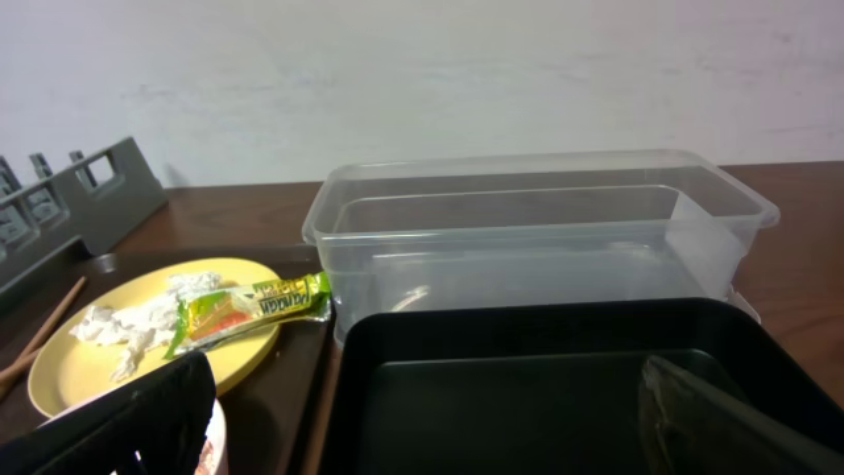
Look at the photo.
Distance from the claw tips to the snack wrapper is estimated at 283 mm.
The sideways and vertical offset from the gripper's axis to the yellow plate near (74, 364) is 271 mm to the left and 159 mm down.
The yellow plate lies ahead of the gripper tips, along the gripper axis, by 186 mm.
